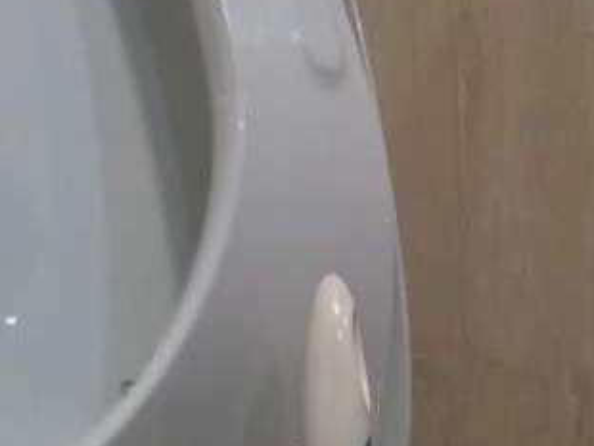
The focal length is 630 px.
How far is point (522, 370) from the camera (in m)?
0.503
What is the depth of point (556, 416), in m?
0.482
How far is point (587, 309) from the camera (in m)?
0.469
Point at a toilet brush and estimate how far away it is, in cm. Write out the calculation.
Position in the image: (334, 397)
Edge pixels: (302, 415), (371, 417)
Apparent span = sqrt((371 - 302)^2 + (417 - 415)^2) = 69 px
Real span: about 2.0 cm
Depth = focal length * real span / apparent span = 630 * 2.0 / 69 = 18.3 cm
